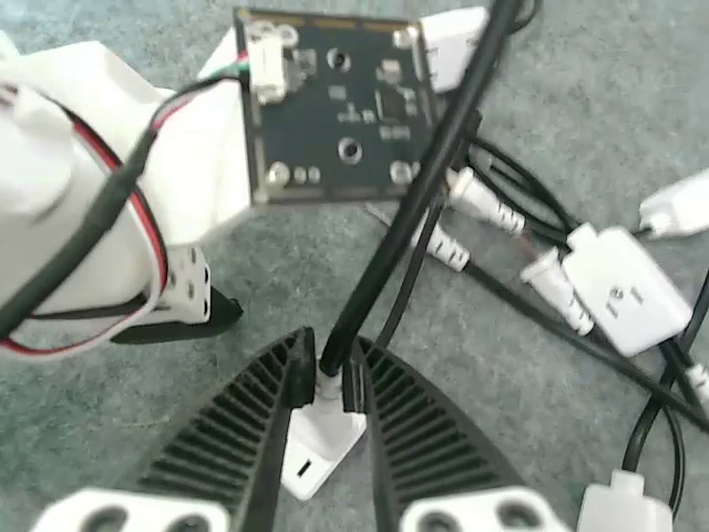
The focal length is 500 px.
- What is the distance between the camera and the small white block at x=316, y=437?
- Around 7.4in.
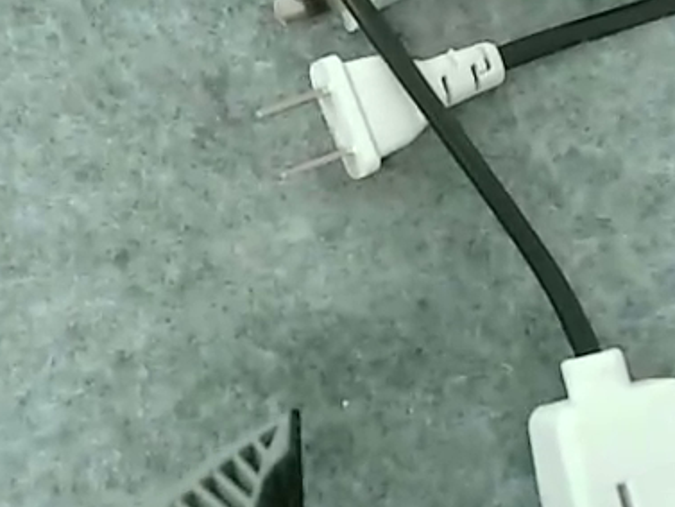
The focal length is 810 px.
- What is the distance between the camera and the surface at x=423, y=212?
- Around 6.0in.
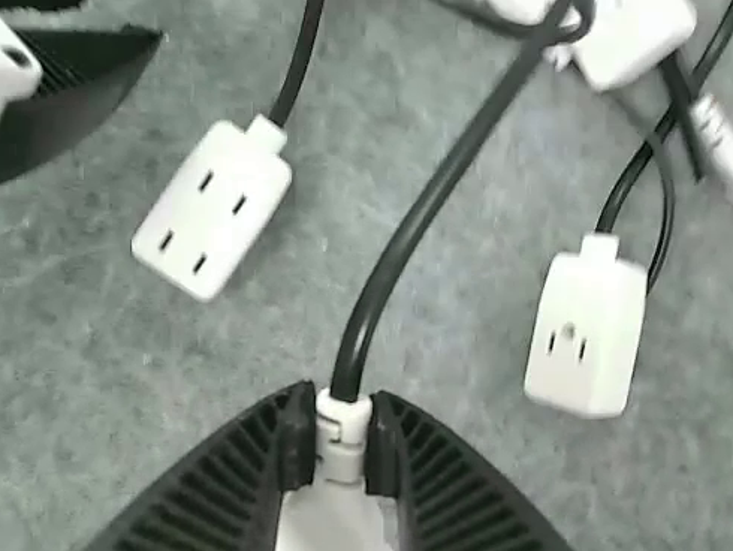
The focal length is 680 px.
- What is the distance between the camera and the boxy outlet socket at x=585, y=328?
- Around 8.7in.
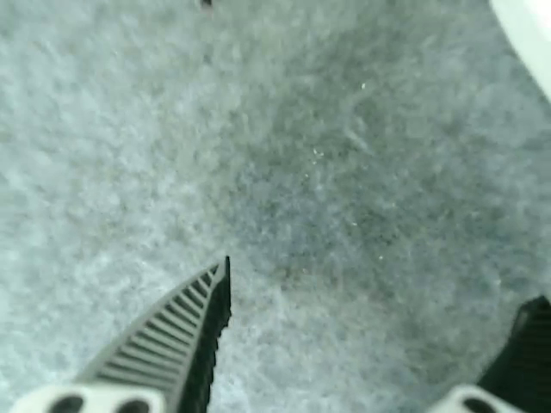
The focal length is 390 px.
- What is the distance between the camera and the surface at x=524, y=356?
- Around 3.2in.
